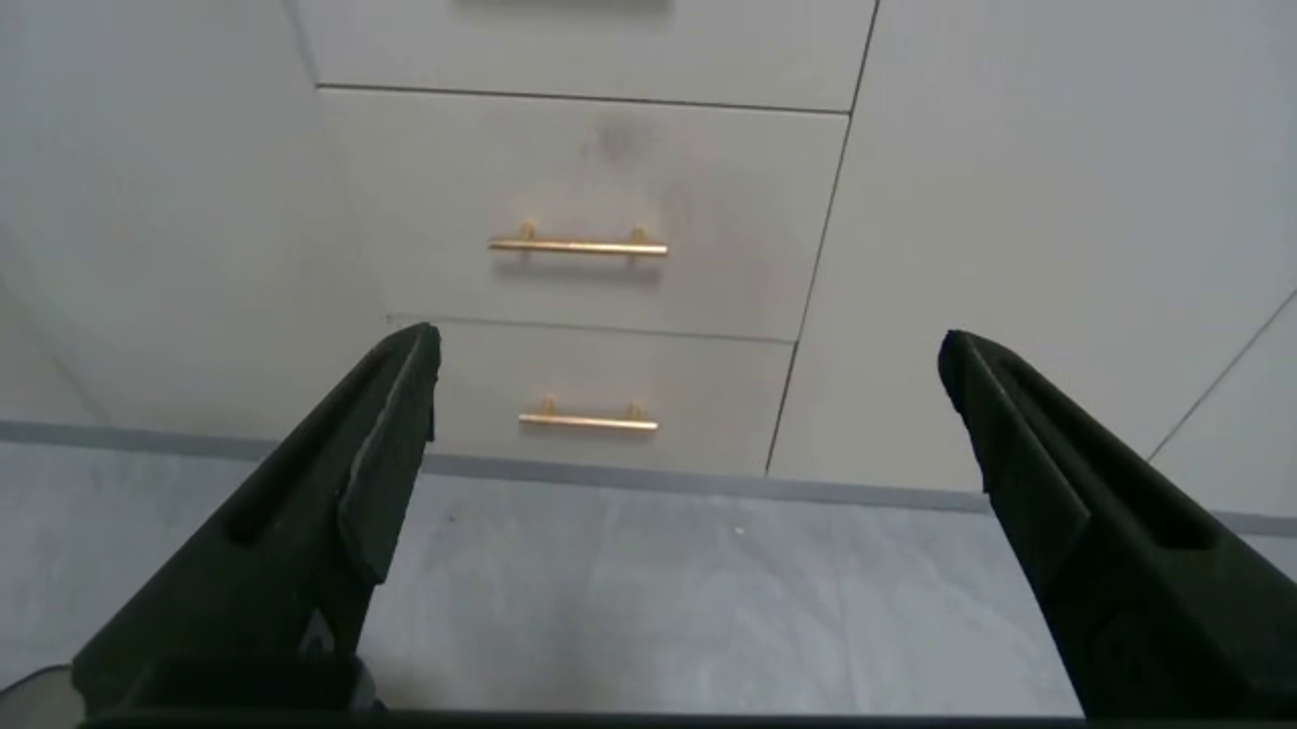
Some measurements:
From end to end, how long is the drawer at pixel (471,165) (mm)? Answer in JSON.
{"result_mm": 396}
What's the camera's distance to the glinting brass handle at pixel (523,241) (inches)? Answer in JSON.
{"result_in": 22.7}
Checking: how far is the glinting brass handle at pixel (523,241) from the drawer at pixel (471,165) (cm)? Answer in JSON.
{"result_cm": 7.7}
